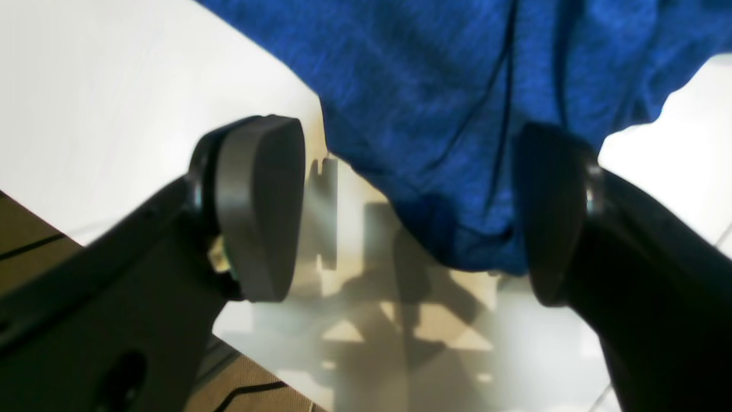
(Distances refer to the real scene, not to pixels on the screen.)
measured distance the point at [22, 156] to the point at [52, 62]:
0.050 meters
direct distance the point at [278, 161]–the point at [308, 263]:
0.097 meters
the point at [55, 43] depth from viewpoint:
0.203 meters
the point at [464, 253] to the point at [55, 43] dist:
0.206 meters
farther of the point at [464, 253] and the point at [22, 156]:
the point at [22, 156]
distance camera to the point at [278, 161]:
0.095 meters
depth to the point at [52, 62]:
0.205 meters
